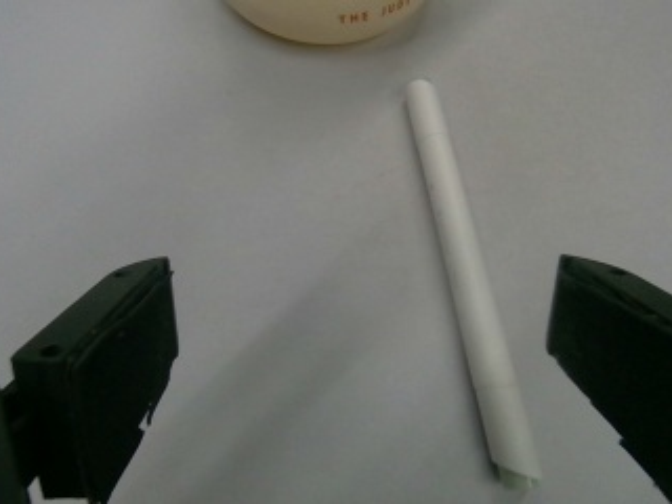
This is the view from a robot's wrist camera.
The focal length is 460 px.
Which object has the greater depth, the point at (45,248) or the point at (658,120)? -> The point at (658,120)
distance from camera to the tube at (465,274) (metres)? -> 0.154 meters
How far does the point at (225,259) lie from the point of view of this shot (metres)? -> 0.160 meters
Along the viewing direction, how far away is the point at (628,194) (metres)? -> 0.182 meters
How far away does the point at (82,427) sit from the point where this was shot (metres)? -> 0.061 meters
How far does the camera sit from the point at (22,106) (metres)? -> 0.176 meters
